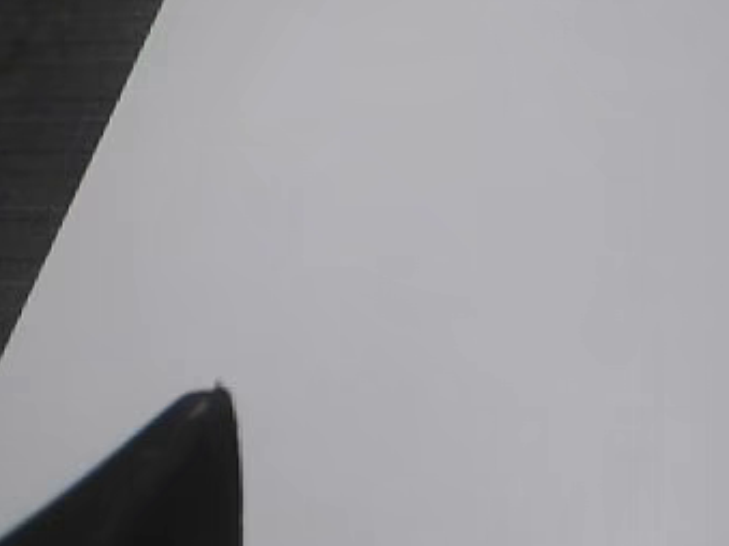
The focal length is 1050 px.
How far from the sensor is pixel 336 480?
1.038 ft

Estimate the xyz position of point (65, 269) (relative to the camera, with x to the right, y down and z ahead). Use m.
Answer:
(-0.103, -0.002, 0.385)

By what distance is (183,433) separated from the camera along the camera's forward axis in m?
0.108

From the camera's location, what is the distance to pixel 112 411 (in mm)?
347

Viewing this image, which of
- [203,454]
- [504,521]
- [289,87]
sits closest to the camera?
[203,454]

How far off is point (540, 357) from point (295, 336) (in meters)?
0.080

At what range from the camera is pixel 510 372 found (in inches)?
12.65

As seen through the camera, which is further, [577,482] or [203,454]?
[577,482]

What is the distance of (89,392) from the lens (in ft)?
1.160

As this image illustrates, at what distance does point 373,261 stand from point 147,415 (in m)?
0.085

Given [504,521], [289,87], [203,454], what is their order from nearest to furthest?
[203,454] < [504,521] < [289,87]

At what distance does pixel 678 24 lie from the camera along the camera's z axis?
38.3cm

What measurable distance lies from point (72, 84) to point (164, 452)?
4.684 ft

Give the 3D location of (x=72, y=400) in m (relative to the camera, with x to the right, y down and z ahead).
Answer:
(-0.092, 0.040, 0.353)

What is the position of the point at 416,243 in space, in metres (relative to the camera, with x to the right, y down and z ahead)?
(0.017, -0.010, 0.356)

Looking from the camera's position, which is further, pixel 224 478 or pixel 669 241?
pixel 669 241

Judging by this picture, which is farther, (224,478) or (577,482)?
(577,482)

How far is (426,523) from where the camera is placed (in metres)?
0.302

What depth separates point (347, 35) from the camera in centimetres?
42.0

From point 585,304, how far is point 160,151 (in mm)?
175

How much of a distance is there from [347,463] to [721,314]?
0.121m

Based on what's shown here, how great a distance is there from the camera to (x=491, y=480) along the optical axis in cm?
30.5
